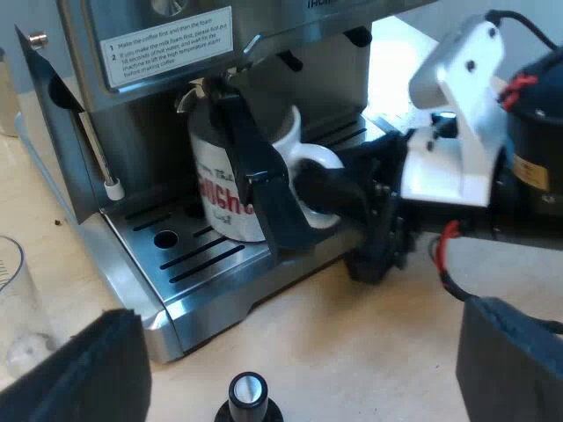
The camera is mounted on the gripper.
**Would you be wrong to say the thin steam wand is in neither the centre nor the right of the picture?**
no

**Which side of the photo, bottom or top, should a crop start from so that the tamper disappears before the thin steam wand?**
bottom

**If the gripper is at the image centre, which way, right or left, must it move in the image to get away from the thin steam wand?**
right

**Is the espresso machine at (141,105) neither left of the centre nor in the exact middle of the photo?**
no

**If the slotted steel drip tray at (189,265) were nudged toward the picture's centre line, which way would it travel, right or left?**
right

